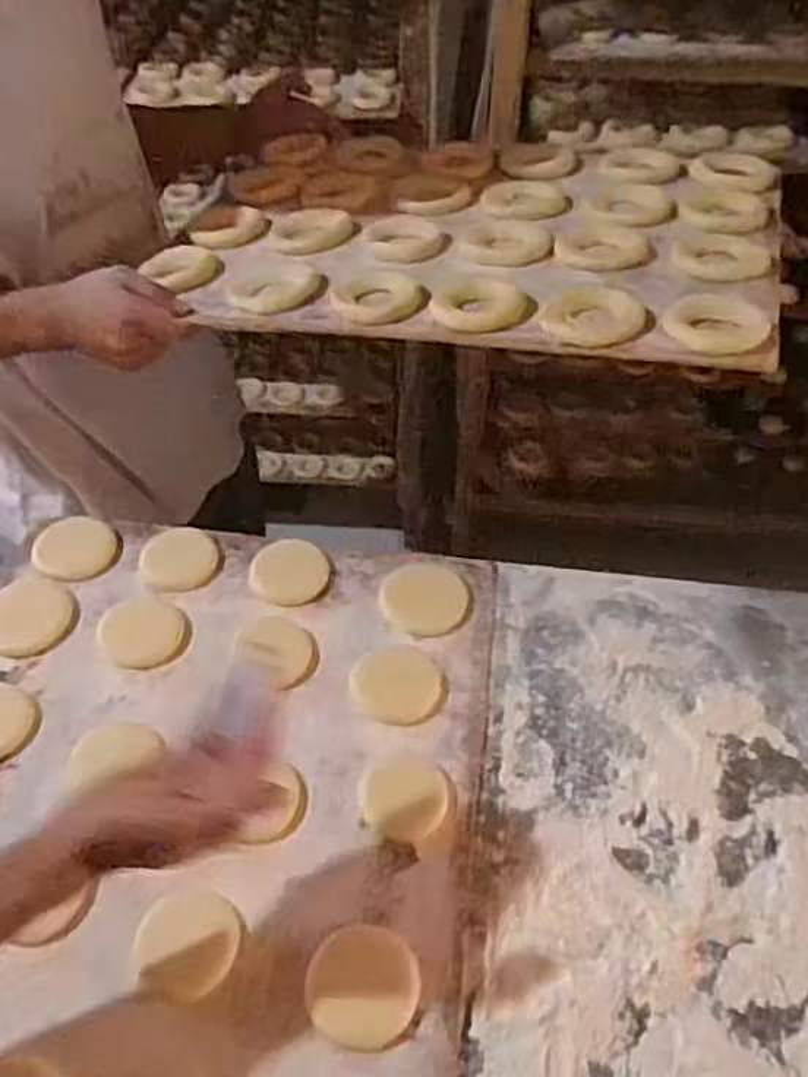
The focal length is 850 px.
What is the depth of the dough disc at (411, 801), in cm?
60.5
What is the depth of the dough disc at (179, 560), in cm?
74.7
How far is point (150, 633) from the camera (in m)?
0.70
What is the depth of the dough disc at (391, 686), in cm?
66.5
